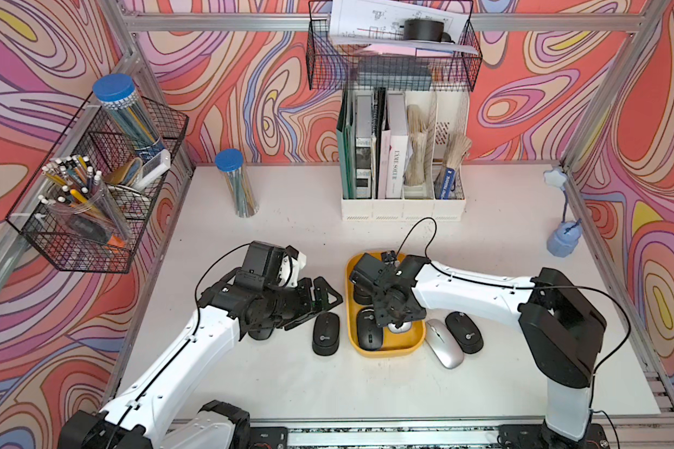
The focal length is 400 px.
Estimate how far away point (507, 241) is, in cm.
105.6
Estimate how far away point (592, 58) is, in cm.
100.1
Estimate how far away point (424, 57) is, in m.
0.800
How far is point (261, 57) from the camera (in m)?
1.001
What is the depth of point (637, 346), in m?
0.902
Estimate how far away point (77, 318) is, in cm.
79.0
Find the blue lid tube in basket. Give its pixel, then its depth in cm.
(117, 94), 70.4 cm
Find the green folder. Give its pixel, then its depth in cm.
(346, 135), 88.5 cm
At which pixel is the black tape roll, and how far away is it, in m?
(415, 30), 0.842 m
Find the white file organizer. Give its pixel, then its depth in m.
(403, 154), 0.964 m
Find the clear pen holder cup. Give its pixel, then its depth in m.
(71, 185), 0.610 m
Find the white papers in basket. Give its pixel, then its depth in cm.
(353, 16), 86.8 cm
